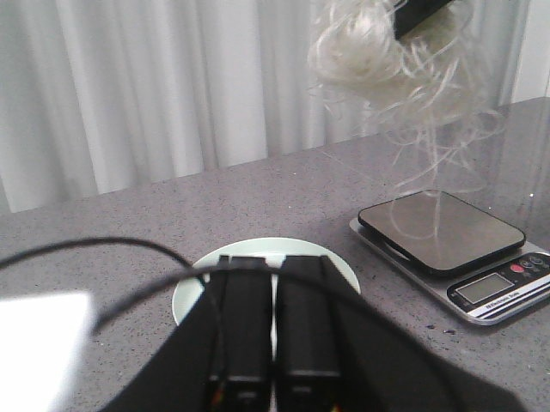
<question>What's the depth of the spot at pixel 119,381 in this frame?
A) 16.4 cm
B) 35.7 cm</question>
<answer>B</answer>
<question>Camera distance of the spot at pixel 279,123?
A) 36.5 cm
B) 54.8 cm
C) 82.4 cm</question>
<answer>C</answer>
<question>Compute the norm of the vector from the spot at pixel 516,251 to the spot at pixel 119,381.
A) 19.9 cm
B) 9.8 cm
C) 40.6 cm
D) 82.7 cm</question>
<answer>C</answer>
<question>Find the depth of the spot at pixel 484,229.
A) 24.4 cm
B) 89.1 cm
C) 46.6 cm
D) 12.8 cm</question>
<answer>C</answer>
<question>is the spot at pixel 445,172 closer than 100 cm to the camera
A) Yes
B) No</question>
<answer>A</answer>
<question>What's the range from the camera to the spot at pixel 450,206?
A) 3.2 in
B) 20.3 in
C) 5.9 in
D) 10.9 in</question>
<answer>B</answer>
